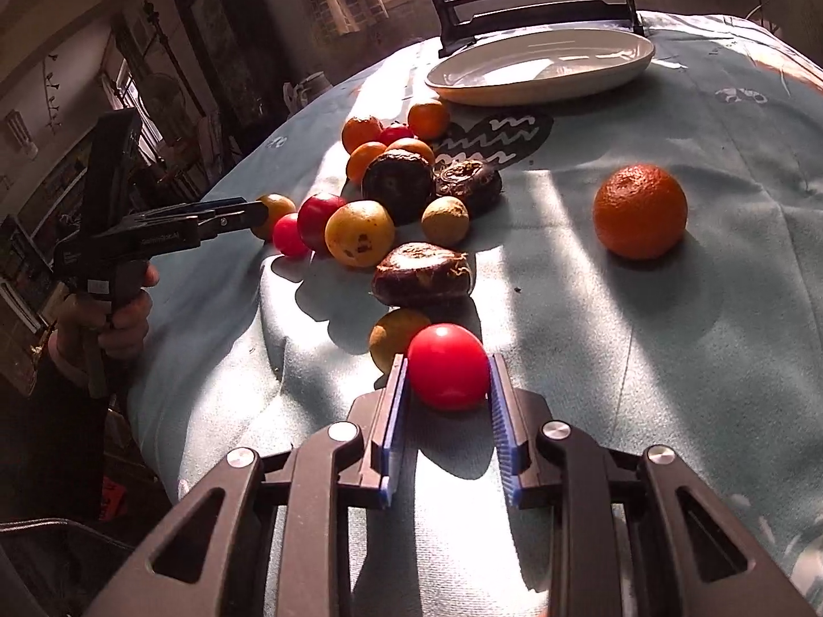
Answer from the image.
- If paint floods the photo upward from the bottom, does the lone orange seen at (639, 211) stay clear of it longer than the small yellow-brown fruit seen at (393, 334)?
- yes
- Which way would a fan aimed from the small yellow-brown fruit seen at (393, 334) at the lone orange seen at (639, 211) push the air, left or right as seen by the camera?
- right
- To help someone find the wrinkled dark fruit seen at (423, 274), should I tell them to look left of the lone orange seen at (639, 211) in the image?
- yes
